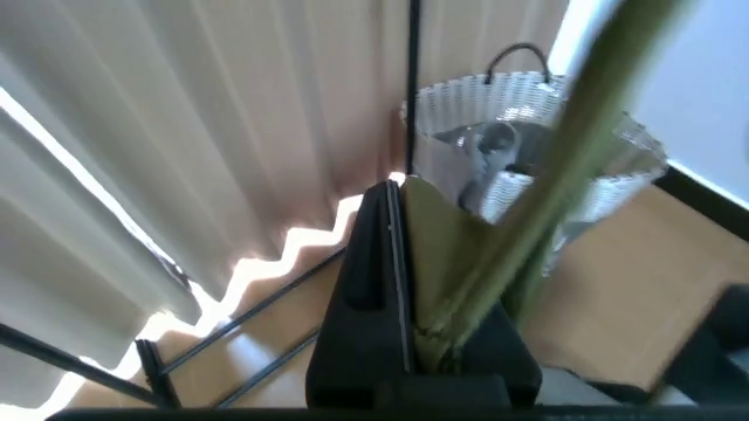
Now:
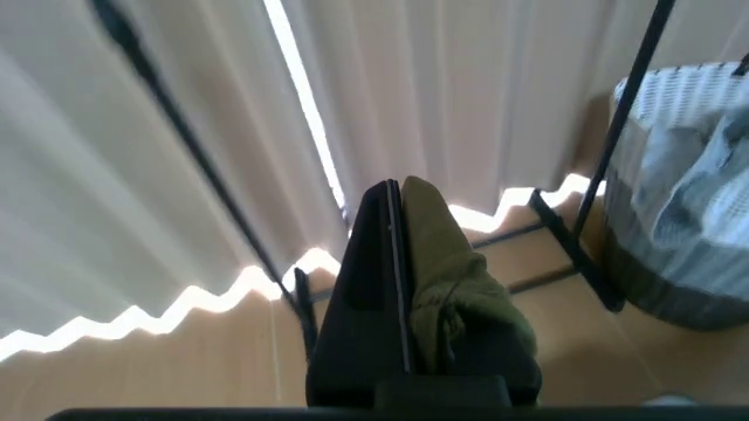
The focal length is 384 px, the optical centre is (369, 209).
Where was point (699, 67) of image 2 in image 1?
[460, 80]
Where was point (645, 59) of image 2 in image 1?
[413, 87]
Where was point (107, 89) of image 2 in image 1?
out of view
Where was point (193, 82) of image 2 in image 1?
out of view
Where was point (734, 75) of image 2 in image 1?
[485, 85]
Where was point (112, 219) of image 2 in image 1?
out of view
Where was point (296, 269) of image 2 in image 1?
[139, 342]
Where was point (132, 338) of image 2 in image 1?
out of view
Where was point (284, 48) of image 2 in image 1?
[30, 128]
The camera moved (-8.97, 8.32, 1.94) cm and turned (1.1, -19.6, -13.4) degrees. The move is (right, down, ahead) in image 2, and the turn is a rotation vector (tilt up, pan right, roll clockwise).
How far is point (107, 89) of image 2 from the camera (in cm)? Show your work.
Match in image 1: out of view, so can't triangulate
Depth: about 63.4 cm
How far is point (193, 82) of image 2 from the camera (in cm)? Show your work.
Match in image 1: out of view, so can't triangulate
Depth: about 65.2 cm
